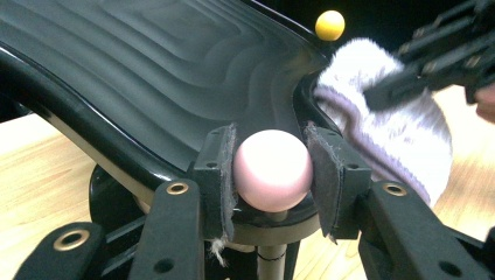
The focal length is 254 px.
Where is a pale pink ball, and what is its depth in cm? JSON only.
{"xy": [271, 169], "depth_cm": 8.9}
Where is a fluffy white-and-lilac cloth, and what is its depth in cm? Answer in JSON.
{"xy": [390, 123], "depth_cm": 19.3}
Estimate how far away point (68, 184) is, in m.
0.277
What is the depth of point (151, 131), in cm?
14.1
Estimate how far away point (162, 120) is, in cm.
15.2
